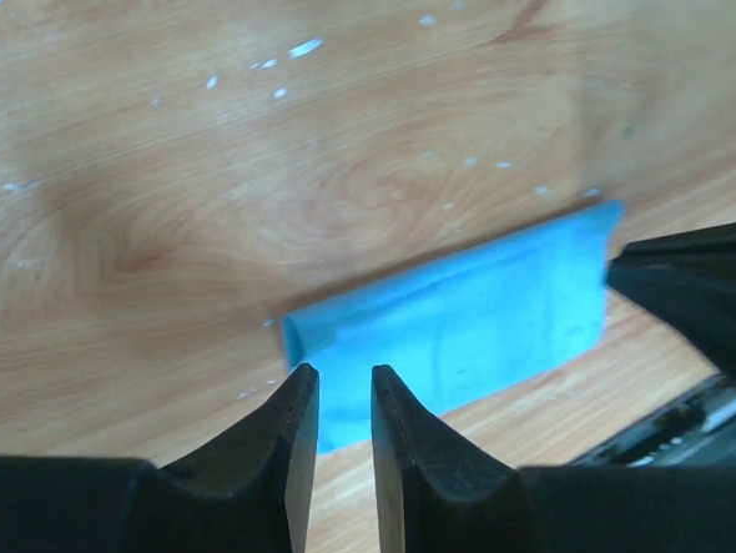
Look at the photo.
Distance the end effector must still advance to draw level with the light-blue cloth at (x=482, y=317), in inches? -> About 1.8 in.
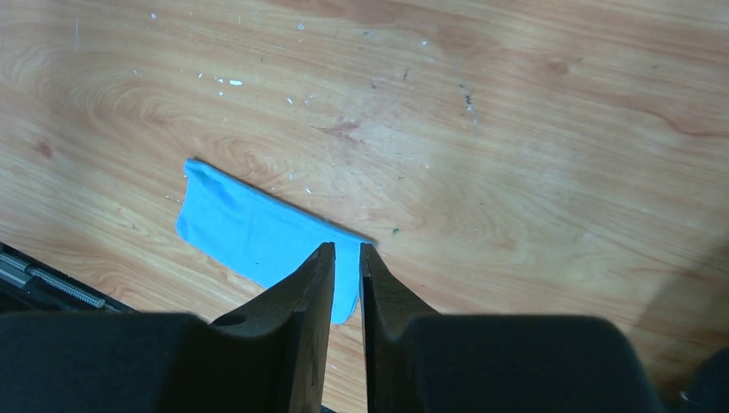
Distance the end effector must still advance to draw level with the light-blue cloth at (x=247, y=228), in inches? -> About 2.7 in.
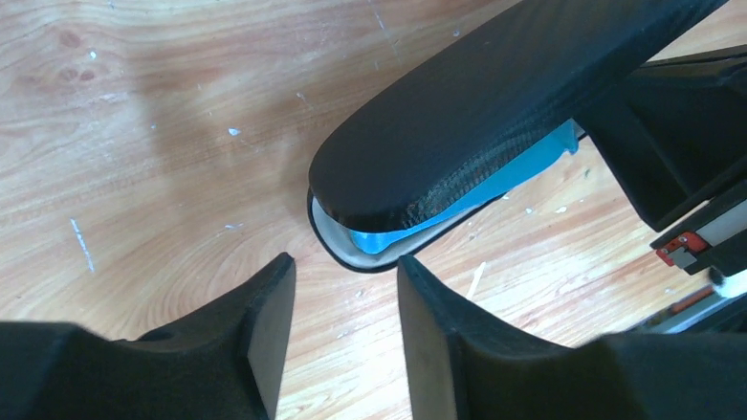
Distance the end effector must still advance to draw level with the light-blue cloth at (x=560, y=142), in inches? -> About 2.5 in.
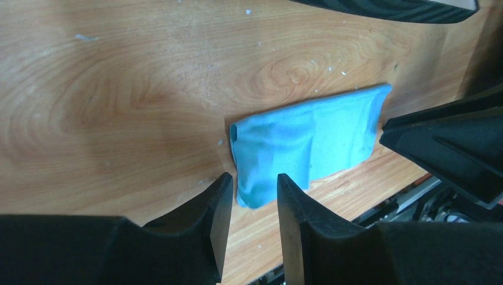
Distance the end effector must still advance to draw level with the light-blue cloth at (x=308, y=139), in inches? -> About 1.3 in.
